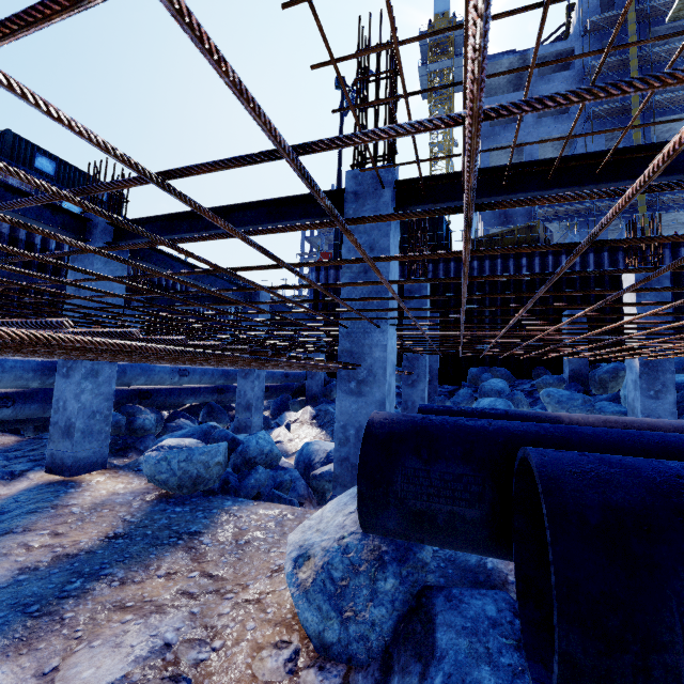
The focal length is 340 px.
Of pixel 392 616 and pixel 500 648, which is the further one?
pixel 392 616

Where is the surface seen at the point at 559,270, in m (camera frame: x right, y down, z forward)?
(1.10, -0.36, 1.73)

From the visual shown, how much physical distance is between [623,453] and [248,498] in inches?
198

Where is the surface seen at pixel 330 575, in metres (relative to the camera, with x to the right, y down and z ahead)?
(-0.07, 1.47, 2.15)

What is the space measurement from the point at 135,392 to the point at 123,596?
7.89 m

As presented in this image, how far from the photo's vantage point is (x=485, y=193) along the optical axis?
13.3 feet

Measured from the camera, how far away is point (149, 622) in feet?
7.43

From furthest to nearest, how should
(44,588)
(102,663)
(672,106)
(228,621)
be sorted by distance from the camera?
(672,106) > (44,588) > (228,621) > (102,663)

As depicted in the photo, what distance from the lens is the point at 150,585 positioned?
2.77m

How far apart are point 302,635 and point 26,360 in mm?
7431

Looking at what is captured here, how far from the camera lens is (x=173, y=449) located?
502cm

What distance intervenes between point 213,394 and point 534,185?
1147cm

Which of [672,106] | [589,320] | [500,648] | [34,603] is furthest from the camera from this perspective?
[672,106]

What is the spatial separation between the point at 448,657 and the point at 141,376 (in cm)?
920

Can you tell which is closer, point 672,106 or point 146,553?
point 146,553

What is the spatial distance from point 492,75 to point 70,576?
524cm

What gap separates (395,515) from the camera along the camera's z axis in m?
1.69

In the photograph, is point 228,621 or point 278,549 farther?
point 278,549

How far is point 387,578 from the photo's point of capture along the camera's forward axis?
204cm

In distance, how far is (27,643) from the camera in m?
2.17

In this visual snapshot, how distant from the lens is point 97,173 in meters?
6.28

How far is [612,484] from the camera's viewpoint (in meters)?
0.89

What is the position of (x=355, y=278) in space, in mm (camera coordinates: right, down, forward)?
(164, -779, 4191)
